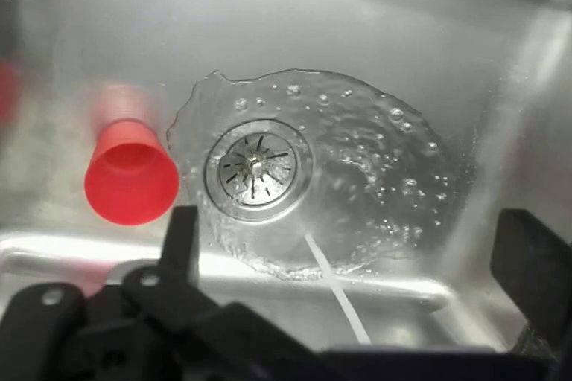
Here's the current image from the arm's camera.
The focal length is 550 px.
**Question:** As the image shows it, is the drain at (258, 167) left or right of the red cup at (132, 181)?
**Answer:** right

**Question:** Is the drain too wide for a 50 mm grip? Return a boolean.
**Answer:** true

